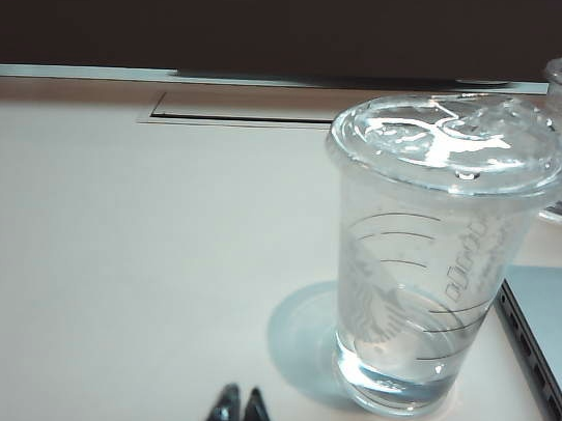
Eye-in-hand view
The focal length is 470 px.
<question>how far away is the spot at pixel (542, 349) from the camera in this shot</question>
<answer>around 10.4 inches</answer>
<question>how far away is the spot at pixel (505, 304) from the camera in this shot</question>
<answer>around 12.3 inches</answer>
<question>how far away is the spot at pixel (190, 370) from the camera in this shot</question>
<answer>around 10.6 inches</answer>
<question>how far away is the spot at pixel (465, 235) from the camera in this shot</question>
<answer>around 6.9 inches</answer>
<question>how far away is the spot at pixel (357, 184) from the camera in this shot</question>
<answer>around 7.3 inches</answer>
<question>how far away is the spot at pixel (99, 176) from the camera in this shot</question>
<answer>around 18.0 inches</answer>
